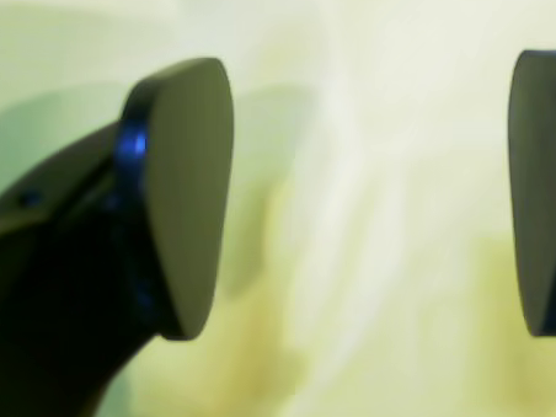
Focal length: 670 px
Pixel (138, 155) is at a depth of 0.089 meters.
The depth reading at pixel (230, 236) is 0.196 meters.
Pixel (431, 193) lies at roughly 0.213 meters from the camera.
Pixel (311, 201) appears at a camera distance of 0.202 meters.
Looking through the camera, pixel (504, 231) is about 0.225 meters away.
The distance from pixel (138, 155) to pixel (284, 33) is 0.110 meters.
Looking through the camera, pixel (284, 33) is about 0.189 meters away.
